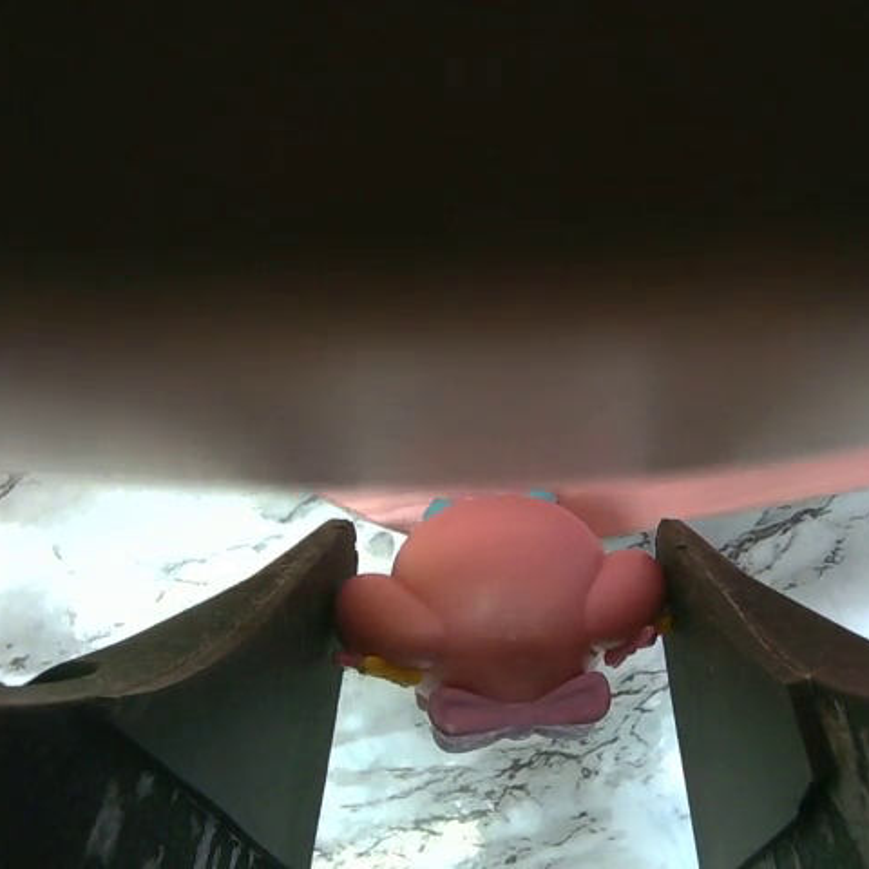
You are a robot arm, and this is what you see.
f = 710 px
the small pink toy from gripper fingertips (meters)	0.03
